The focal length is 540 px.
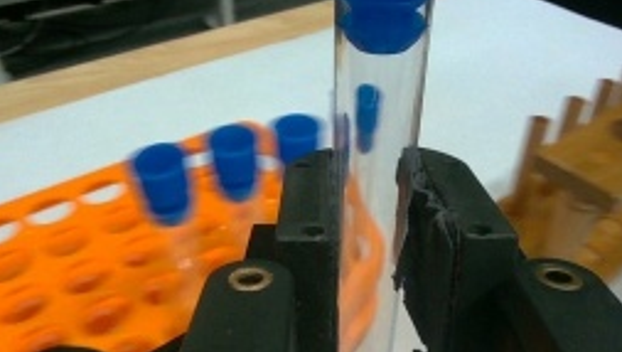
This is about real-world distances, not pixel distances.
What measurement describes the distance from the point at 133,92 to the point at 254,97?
0.090 metres

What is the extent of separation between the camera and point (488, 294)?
7.4cm

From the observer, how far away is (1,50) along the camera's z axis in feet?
5.868

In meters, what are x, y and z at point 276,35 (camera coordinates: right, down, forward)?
(-0.034, -0.140, 0.535)

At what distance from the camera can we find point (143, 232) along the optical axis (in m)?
0.220

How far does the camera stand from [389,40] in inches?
2.65

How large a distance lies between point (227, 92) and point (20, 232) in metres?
0.213

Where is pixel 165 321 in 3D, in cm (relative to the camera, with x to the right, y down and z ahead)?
(-5.0, 5.1, 18.7)

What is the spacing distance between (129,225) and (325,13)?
408 millimetres

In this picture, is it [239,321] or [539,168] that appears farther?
[539,168]

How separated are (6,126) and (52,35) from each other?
175.2 cm

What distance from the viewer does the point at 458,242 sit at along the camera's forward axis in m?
0.073

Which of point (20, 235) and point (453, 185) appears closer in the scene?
point (453, 185)

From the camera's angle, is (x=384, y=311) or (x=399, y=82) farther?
(x=384, y=311)

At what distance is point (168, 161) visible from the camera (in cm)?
14.7

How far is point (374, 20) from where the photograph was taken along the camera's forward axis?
2.60 inches

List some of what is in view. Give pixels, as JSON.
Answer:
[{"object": "clear test tube", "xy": [374, 129]}]

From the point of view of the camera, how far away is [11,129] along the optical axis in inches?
14.30
